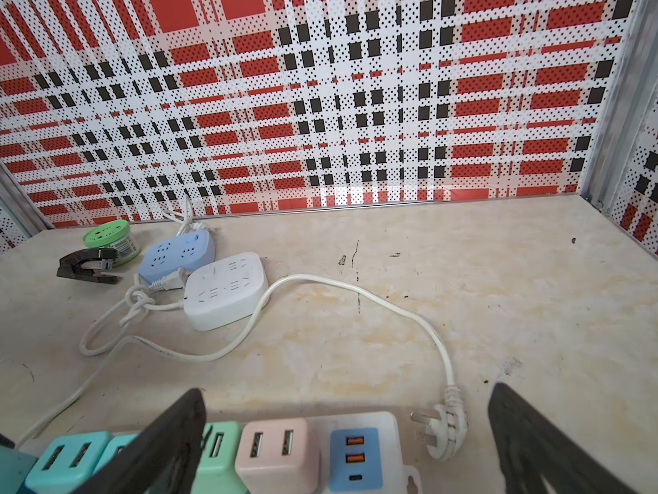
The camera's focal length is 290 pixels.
To stretch a string straight from the camera to one object, which needs the longer string, the green plug seen at (217,483) or the blue socket block seen at (189,252)?
=> the blue socket block
With +z pointing forward from the camera, does the green plug seen at (217,483) have the greater z coordinate compared with the blue socket block seen at (189,252)?
=> no
For the longest reach from an image edge to the green plug seen at (217,483), should the arm enter from the left or right edge?
=> right
To set a sponge in the same half of the image as the green plug seen at (217,483), should the robot put it in the left or right half?
=> left
